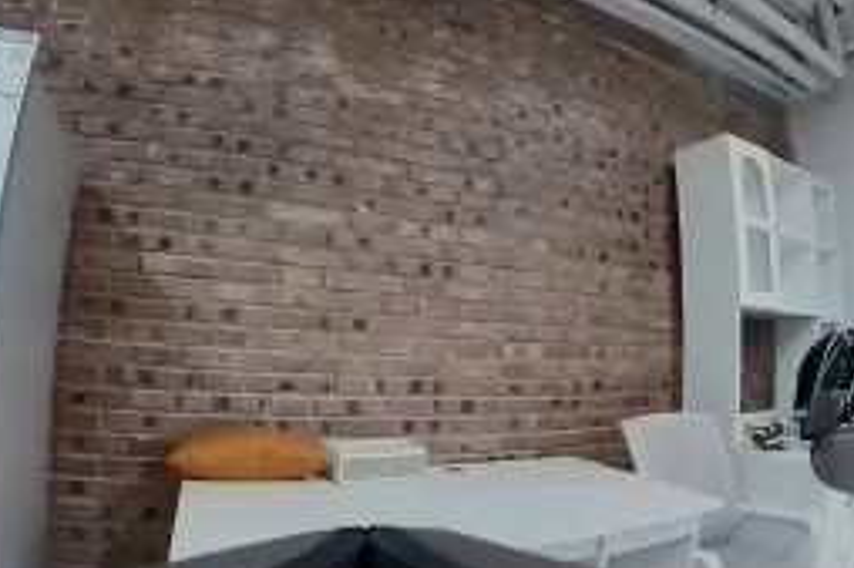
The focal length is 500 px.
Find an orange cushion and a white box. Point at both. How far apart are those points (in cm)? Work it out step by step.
Orange cushion: pixel (220, 455), depth ~ 111.5 cm
White box: pixel (374, 455), depth ~ 123.9 cm
Difference across the image ~ 36.0 cm
Depth difference = 123.9 - 111.5 = 12.4 cm
Distance = sqrt(difference across the image**2 + depth difference**2) = sqrt(36.0**2 + 12.4**2) = 38.1 cm
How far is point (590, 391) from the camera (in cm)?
172.6
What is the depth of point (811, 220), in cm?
196.9
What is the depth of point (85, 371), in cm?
117.1
